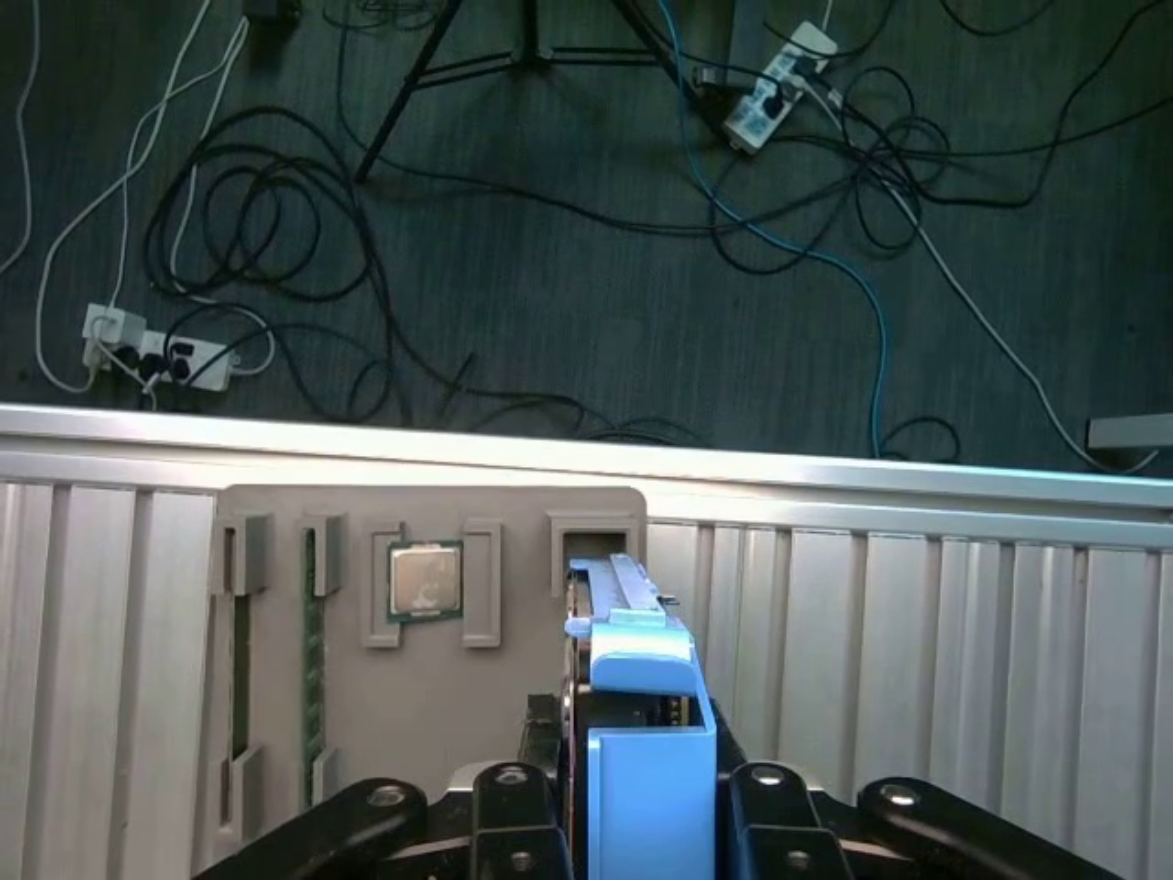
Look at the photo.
How wide is the square chip where the fingers would close on it?
=> 3.4 centimetres.
What's the camera's distance to the flat grey tray?
=> 35.5 centimetres.
Compute the norm of the vector from the flat grey tray near (523, 523) to the thin memory stick near (314, 681).
=> 12.1 centimetres.
Which is farther away in this picture, the disk or the thin memory stick?
=> The thin memory stick.
What is the distance between the camera and the square chip?
=> 34.4 centimetres.
